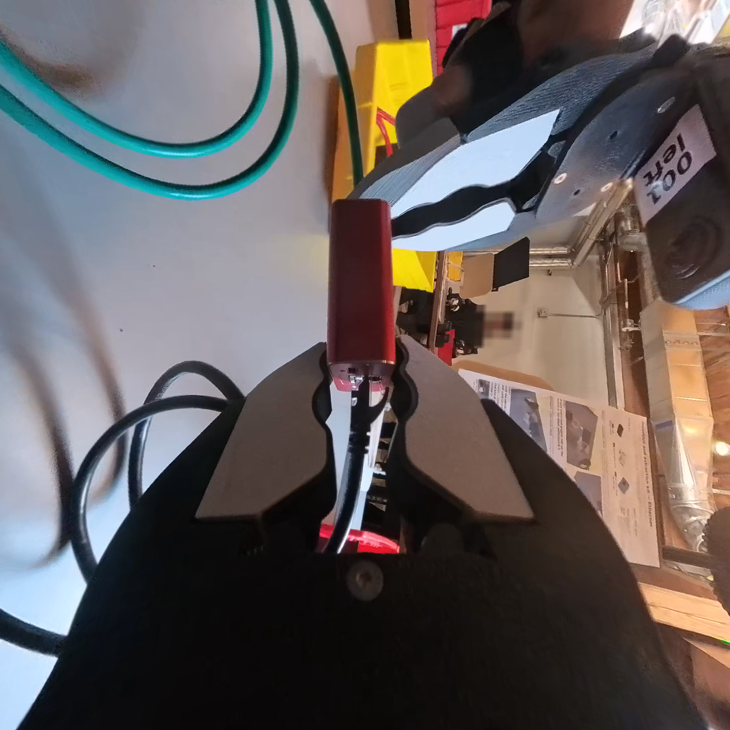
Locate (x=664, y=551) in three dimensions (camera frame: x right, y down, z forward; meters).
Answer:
(1.075, 0.670, 1.101)

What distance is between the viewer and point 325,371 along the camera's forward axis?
108 millimetres

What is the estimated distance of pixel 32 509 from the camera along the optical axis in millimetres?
127

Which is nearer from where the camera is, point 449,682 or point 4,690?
point 449,682

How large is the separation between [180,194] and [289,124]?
0.224 ft

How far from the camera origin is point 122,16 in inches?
5.59

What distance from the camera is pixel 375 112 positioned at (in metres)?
0.334

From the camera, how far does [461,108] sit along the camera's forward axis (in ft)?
0.419

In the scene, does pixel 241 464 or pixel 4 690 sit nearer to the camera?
pixel 241 464

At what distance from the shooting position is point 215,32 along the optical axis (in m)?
0.190

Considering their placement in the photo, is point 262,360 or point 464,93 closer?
point 464,93

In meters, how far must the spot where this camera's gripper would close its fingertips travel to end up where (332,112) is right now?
0.351

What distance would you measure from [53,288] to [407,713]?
0.583 feet

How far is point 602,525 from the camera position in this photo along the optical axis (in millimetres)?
61

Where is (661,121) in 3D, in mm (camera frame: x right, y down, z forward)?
(132, -108, 136)

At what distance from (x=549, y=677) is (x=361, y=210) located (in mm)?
126

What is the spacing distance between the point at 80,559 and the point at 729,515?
1.810 metres

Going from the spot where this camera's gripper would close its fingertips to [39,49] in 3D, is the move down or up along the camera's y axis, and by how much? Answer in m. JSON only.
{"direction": "up", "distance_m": 0.112}

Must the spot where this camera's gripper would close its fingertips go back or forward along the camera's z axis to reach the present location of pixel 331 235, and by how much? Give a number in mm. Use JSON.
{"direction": "back", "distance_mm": 31}

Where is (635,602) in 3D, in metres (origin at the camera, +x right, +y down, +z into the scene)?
(0.044, 0.039, 0.050)

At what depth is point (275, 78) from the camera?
9.85 inches

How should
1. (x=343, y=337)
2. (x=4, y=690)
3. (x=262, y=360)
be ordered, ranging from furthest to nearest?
(x=262, y=360)
(x=4, y=690)
(x=343, y=337)

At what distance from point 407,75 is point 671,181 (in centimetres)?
35.6

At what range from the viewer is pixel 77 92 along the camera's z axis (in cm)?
12.9

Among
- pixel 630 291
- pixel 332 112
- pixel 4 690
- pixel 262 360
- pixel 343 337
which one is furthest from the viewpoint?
pixel 630 291

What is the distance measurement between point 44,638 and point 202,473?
0.443 feet

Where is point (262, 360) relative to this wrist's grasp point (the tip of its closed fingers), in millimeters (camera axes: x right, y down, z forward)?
(-89, 4, 124)
